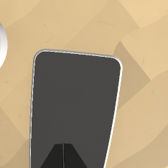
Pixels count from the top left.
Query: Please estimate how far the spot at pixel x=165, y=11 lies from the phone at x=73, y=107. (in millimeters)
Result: 119 mm
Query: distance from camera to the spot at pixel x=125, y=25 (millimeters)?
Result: 149 mm
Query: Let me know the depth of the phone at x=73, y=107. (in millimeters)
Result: 150 mm
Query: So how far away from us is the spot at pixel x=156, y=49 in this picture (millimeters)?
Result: 154 mm
